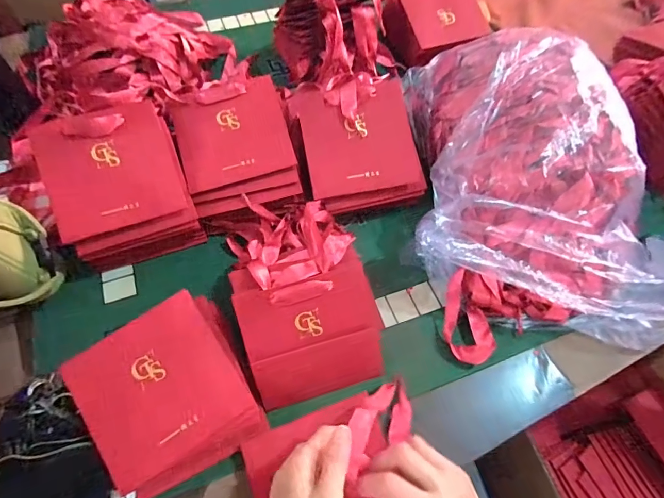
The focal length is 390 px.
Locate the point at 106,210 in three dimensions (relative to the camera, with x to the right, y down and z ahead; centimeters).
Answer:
(-26.0, -4.5, 44.6)

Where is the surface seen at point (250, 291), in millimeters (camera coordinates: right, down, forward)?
(-84, 43, 396)

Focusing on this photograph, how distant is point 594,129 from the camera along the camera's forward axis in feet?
1.46

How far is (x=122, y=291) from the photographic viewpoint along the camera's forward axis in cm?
49.3

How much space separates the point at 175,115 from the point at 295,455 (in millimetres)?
425

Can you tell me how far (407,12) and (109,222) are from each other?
57.6 cm

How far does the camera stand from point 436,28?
2.160ft

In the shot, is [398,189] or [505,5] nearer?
[398,189]

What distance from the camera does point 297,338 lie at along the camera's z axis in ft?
1.35

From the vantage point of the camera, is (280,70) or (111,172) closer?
(111,172)

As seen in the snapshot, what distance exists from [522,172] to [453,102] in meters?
0.15

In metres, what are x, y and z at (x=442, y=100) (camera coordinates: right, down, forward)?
(0.157, -0.212, 0.549)

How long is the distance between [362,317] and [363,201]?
0.531 feet

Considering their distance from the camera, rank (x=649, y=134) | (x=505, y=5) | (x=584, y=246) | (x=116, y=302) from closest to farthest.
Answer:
(x=584, y=246) → (x=116, y=302) → (x=649, y=134) → (x=505, y=5)

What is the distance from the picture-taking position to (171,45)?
0.62 metres

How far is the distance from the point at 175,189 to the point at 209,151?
0.07 metres

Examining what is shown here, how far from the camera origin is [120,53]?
0.57m

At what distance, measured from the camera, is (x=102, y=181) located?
1.466 ft

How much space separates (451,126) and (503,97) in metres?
0.07

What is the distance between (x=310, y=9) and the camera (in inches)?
22.90

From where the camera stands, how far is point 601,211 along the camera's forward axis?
1.392ft

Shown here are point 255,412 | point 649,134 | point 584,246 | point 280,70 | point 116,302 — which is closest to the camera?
point 255,412

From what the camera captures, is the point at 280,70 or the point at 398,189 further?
the point at 280,70
